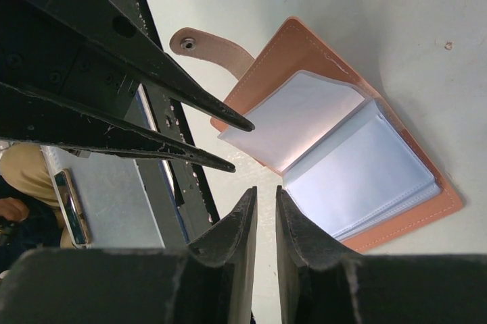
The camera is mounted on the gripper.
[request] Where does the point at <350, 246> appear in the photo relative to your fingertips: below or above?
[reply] Below.
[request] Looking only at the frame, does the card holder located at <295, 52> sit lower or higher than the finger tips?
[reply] Higher.
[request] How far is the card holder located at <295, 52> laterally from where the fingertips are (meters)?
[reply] Right by 0.02 m.
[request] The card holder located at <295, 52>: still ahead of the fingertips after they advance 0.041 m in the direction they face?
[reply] Yes.
